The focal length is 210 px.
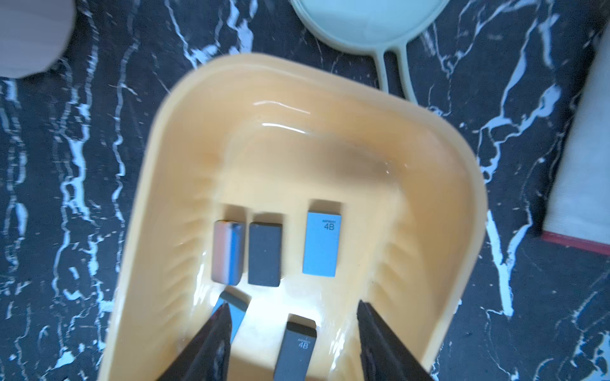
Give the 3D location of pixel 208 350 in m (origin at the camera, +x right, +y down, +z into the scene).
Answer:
(-0.027, 0.045, 0.065)

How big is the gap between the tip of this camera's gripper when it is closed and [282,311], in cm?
9.2

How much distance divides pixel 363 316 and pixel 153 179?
11.5 centimetres

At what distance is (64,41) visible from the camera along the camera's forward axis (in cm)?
15.9

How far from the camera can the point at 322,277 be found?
6.73 inches

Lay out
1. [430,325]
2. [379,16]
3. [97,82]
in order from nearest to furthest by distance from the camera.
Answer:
[430,325] → [379,16] → [97,82]

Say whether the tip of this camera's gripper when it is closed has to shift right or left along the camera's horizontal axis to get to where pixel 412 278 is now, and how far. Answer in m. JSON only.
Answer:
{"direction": "right", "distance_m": 0.072}

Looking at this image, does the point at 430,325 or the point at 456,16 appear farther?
the point at 456,16

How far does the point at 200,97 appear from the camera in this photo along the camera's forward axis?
105 mm

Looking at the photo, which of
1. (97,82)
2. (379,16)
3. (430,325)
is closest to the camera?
(430,325)

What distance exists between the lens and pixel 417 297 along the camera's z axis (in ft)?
0.404

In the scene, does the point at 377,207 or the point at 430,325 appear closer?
the point at 430,325

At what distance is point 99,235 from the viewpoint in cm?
18.4

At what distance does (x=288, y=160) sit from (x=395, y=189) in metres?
0.081

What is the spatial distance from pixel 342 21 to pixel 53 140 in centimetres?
24.6

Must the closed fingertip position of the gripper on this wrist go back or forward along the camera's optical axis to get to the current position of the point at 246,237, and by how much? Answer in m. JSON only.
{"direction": "forward", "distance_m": 0.075}

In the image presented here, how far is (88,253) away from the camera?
0.187m

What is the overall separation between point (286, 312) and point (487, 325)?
159 mm

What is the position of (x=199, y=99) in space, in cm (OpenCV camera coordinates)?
(-4.8, -4.3, 10.6)

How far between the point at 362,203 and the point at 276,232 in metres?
0.067

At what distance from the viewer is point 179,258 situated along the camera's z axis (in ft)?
0.502

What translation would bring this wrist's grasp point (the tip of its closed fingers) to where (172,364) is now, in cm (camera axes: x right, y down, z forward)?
(-3.6, -0.5, -3.4)

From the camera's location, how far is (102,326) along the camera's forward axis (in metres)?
0.194

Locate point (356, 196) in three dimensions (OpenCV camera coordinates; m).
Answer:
(0.046, 0.003, 0.161)

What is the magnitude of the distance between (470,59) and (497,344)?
0.203 metres

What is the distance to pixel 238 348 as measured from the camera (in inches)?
7.13

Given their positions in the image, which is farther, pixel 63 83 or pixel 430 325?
pixel 63 83
